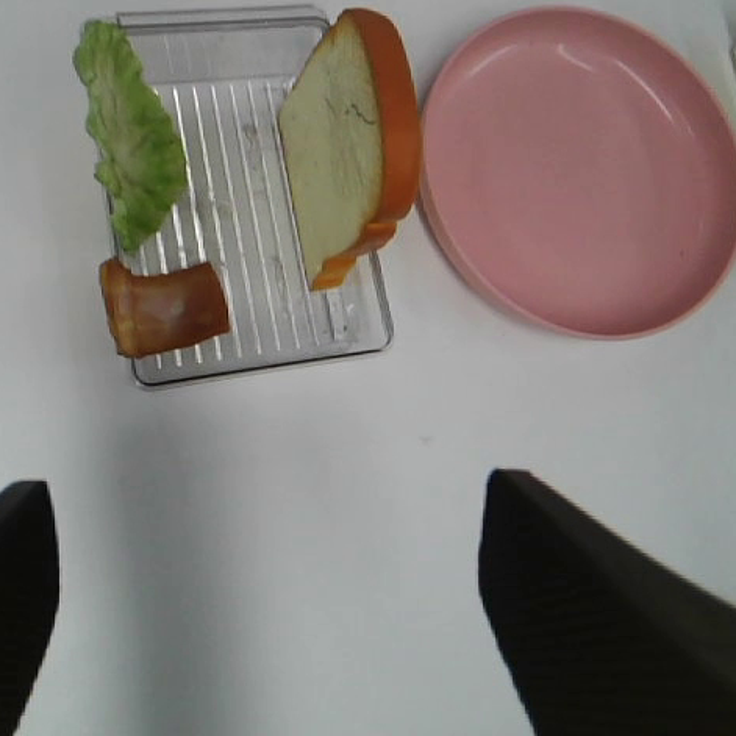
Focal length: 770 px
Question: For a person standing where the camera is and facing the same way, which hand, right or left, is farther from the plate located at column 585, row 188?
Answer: left

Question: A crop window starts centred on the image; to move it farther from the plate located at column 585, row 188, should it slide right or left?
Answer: left

